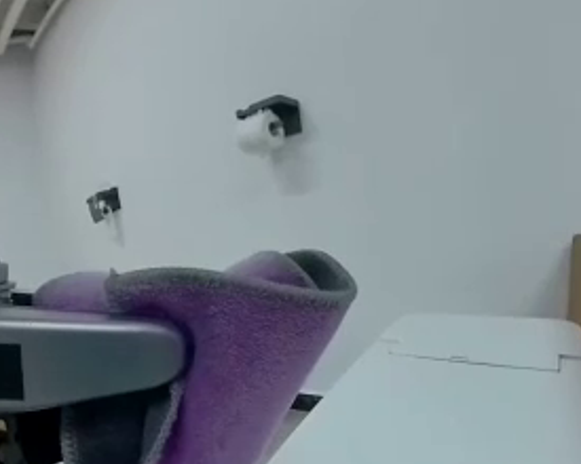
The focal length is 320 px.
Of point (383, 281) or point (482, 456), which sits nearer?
point (482, 456)

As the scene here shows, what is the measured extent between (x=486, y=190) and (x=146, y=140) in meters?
1.382

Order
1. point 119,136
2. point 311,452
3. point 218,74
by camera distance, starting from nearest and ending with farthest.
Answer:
1. point 311,452
2. point 218,74
3. point 119,136

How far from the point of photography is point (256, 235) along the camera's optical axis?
45.95 inches

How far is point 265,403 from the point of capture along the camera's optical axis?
12.8 cm

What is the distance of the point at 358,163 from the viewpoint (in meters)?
0.912

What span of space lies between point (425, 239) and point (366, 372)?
18.14 inches

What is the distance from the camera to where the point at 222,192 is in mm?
1239

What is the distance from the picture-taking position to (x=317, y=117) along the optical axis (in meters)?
0.972

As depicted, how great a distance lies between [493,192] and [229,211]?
885mm

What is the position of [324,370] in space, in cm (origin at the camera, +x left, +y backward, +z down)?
(-10.7, -107.7, 49.3)

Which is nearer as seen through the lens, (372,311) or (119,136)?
(372,311)

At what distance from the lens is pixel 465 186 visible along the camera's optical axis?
74.1 cm

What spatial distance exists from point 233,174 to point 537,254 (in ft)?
3.275

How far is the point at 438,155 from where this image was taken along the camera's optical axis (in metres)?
0.776

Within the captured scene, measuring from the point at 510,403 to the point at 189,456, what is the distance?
15.71 inches

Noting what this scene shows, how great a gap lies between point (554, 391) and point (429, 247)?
21.40 inches

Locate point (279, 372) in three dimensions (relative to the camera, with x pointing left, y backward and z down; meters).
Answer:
(0.007, -0.129, 0.059)

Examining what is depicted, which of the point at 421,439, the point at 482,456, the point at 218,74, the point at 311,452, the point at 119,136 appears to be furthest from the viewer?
the point at 119,136

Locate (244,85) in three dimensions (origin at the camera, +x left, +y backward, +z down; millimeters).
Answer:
(167, -1122, -493)

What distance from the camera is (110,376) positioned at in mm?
103

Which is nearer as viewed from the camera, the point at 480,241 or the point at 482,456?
the point at 482,456

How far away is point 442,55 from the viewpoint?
0.746 m
